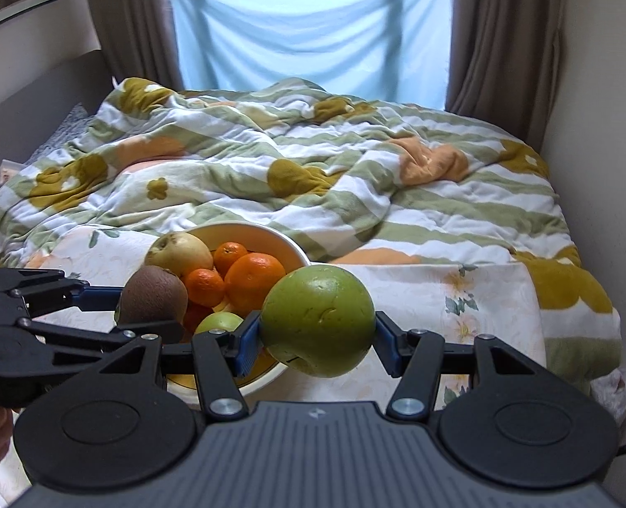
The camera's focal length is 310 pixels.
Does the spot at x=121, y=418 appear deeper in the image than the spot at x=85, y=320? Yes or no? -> No.
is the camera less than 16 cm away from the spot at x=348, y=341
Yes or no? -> Yes.
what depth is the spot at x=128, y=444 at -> 4.1 cm.
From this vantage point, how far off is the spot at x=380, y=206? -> 63.1 cm.
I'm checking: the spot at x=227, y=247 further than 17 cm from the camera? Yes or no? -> Yes.
